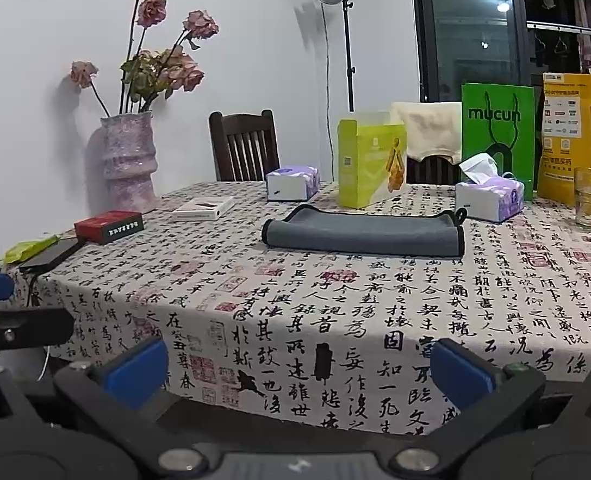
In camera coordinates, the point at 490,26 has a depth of 1985 millimeters.
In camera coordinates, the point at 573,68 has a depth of 2514 millimeters.
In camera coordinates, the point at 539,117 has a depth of 781 millimeters.
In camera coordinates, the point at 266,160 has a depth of 1658 millimeters.
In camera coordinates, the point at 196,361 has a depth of 445 millimeters.
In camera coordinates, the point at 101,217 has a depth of 736 millimeters.
